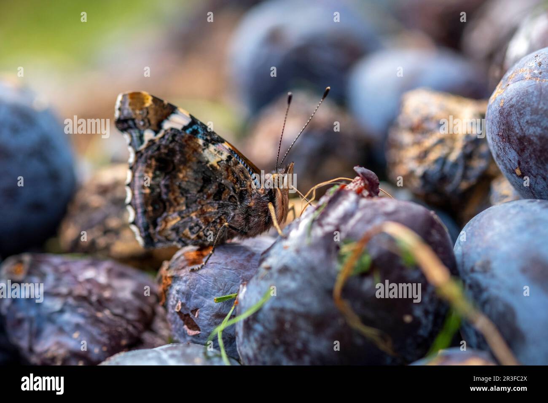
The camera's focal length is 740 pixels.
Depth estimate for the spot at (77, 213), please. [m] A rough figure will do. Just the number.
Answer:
0.17
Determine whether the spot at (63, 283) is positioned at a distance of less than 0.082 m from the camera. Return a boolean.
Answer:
false
